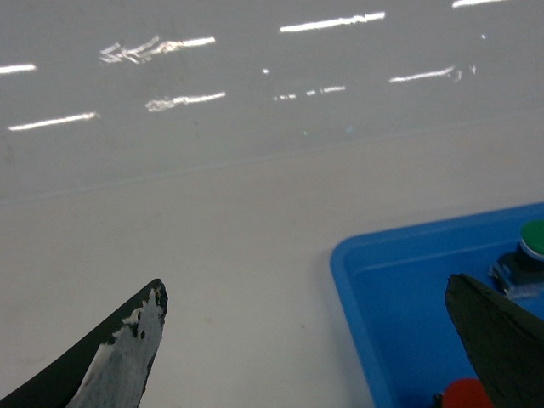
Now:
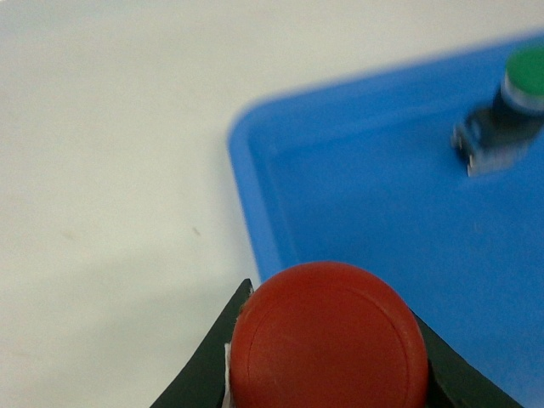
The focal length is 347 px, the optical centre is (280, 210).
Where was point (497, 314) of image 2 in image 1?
out of view
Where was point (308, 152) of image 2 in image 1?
[382, 275]
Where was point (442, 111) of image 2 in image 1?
[480, 252]
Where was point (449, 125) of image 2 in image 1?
[486, 263]
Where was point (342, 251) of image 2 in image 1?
[413, 350]
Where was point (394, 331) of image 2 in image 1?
on the gripper
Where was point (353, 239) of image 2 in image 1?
[420, 342]
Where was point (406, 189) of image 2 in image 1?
hidden
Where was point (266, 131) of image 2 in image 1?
[352, 257]
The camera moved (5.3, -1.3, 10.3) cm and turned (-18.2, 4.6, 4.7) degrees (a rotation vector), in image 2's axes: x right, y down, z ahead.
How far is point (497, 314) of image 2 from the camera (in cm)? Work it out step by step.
In image 1: out of view, so can't triangulate
Depth by eye ≈ 19.1 cm
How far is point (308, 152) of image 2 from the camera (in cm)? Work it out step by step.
In image 1: (382, 275)
Lens distortion: small
With the camera's turn undone = (382, 275) rotated by (18.2, -4.6, -4.7) degrees = (352, 156)
Parallax in x = 352 − 308 = 44 px
Pixels from centre = 352 − 280 = 72 px
Depth = (focal length × move right − pixels from centre × move ahead) ÷ parallax = (347 × 5.3 − 72 × 10.3) ÷ 44 = (1839.1 − 741.6) ÷ 44 = 1097.5 ÷ 44 = 24.9 cm
